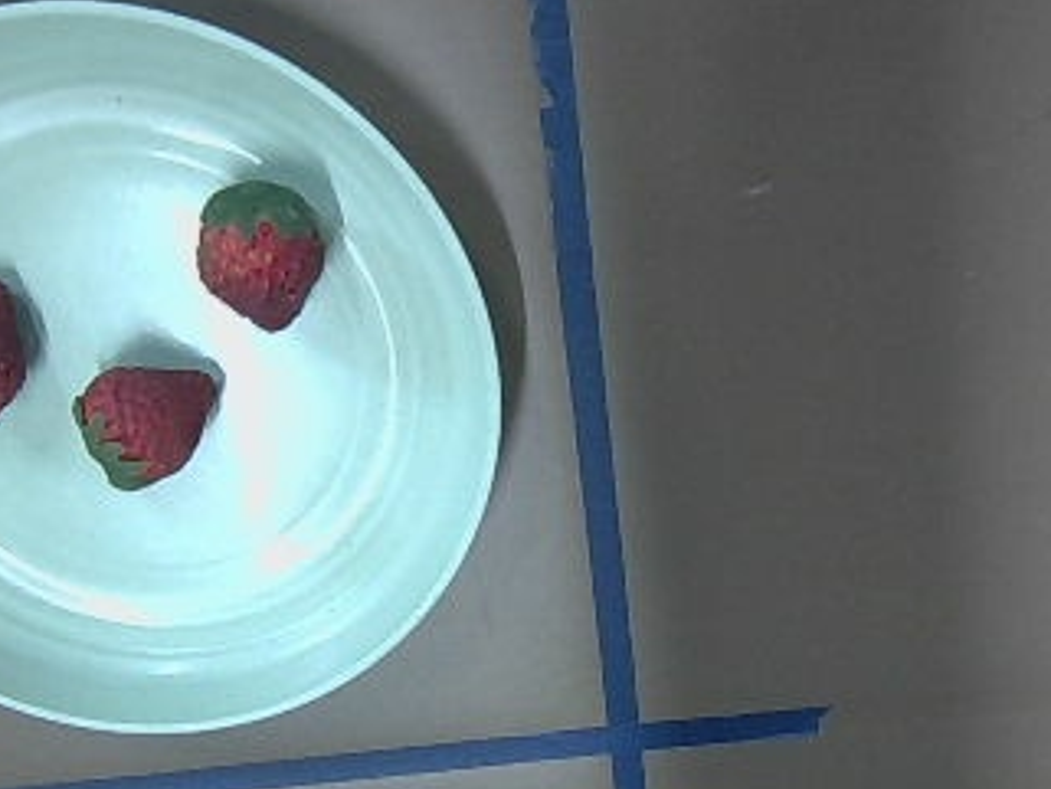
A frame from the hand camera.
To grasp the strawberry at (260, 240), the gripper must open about three centimetres.
